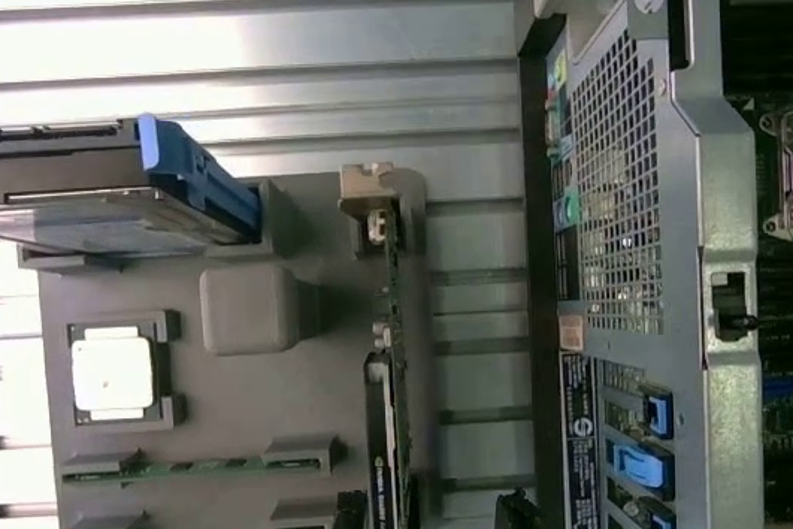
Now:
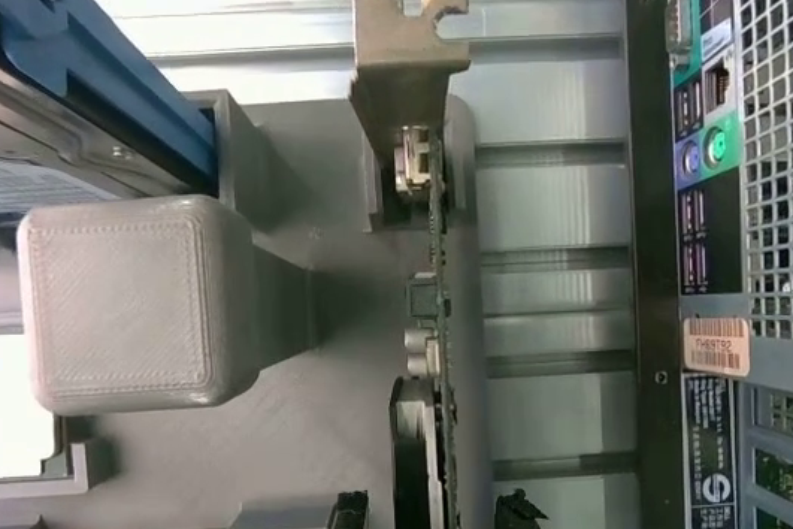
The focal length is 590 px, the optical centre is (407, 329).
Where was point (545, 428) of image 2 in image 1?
[474, 389]
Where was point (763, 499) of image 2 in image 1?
[609, 433]
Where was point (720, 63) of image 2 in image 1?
[569, 158]
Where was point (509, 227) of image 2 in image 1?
[450, 255]
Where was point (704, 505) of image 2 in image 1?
[575, 438]
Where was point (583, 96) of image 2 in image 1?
[498, 168]
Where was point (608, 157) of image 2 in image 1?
[515, 208]
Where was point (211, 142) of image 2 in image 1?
[257, 208]
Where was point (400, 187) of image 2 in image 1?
[371, 238]
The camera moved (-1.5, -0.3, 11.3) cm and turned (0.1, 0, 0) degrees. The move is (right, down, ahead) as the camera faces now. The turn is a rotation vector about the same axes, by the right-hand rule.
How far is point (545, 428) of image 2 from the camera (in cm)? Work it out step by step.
In image 1: (474, 389)
Lens distortion: small
With the camera's turn undone = (474, 389) rotated by (-0.1, 0, 0) degrees = (474, 390)
Disparity in x = 474 - 545 = -71 px
Pixels from centre = 474 - 407 = 67 px
Depth = (focal length · move right - pixels from centre · move ahead) / disparity = (590 · (-1.5) - 67 · 11.3) / (-71) = (-885 - 757.1) / (-71) = -1642.1 / (-71) = 23.1 cm
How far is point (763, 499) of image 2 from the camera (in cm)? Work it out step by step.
In image 1: (609, 433)
Lens distortion: small
With the camera's turn undone = (609, 433) rotated by (-0.1, 0, 0) degrees = (609, 434)
Disparity in x = 609 - 763 = -154 px
Pixels from centre = 609 - 407 = 202 px
Depth = (focal length · move right - pixels from centre · move ahead) / disparity = (590 · (-1.5) - 202 · 11.3) / (-154) = (-885 - 2282.6) / (-154) = -3167.6 / (-154) = 20.6 cm
